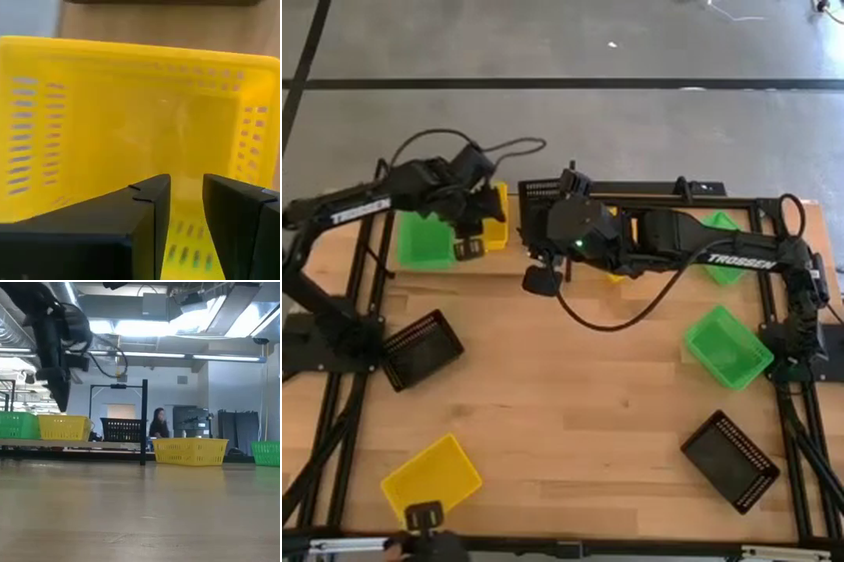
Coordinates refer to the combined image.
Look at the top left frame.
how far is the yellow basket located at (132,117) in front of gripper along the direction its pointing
Around 11.1 cm to go.
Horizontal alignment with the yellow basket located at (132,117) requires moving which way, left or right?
Left, that's it.
